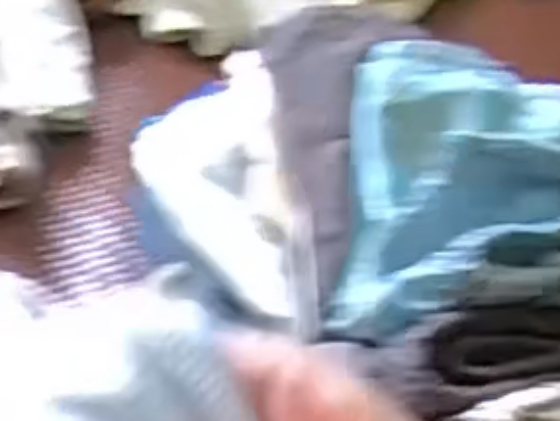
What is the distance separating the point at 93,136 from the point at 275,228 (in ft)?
0.529

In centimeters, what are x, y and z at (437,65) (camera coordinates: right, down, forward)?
(7.9, -7.2, 57.7)

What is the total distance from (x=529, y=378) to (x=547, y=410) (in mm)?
19

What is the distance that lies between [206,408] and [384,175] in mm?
290

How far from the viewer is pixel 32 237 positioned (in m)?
0.592

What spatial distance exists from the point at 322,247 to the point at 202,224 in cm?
5.9

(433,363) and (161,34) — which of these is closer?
(433,363)

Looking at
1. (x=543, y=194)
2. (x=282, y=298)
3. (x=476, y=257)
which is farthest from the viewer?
(x=282, y=298)

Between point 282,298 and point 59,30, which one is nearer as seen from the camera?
point 282,298

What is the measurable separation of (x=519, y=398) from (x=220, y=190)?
0.212 m

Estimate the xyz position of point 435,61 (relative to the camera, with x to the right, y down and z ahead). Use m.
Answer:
(0.078, -0.075, 0.579)

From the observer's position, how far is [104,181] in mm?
636

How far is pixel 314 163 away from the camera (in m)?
0.545

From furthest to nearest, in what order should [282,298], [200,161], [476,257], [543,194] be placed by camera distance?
1. [200,161]
2. [282,298]
3. [543,194]
4. [476,257]

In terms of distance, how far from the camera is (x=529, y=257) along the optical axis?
1.333ft

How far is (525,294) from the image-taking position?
40.7 cm

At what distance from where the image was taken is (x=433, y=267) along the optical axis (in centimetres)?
41.6

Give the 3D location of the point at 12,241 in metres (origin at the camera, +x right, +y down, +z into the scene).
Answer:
(-0.136, 0.016, 0.586)

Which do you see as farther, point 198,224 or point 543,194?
point 198,224

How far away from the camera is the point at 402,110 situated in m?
0.556

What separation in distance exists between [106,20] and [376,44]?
8.34 inches

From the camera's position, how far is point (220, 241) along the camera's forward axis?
536 millimetres

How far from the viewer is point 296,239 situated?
53.0cm
